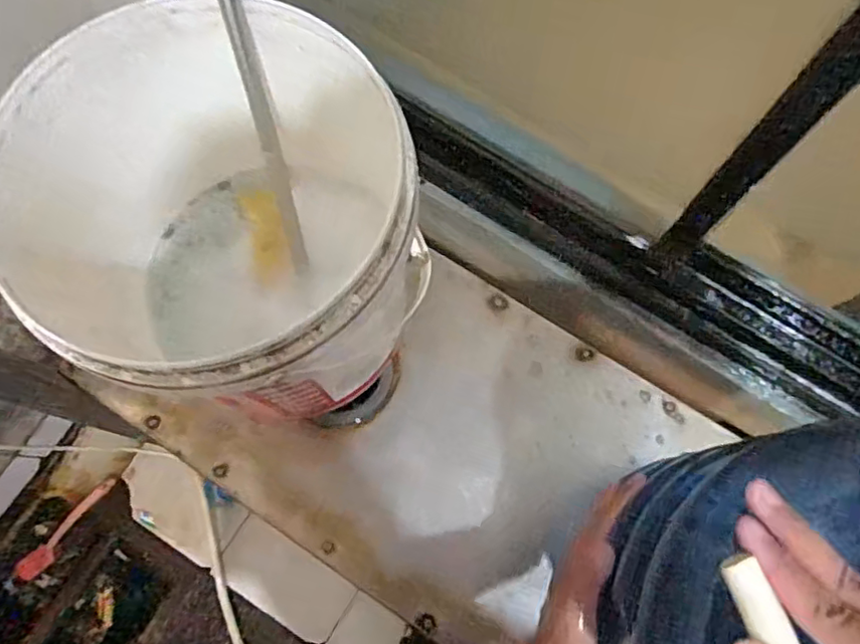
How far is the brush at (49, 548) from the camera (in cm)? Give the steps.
Edges: (13, 579), (118, 478)
Actual size parallel to the image plane ~ 33.1 cm
Size in the image = sqrt((118 - 13)**2 + (579 - 478)**2) = 146 px
Focal length ~ 610 px
Depth = focal length * actual size / size in the image = 610 * 33.1 / 146 = 138.3 cm
